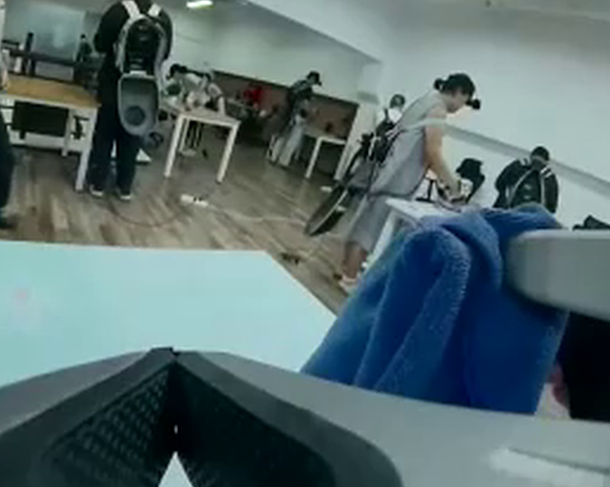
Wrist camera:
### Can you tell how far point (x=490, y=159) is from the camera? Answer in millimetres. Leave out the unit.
4804

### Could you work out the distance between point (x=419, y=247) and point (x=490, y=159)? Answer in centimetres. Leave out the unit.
537.4

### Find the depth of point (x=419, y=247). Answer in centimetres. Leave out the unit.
14.7

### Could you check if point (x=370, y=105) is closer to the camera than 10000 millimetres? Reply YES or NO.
YES

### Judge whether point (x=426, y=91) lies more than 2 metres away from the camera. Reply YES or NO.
YES

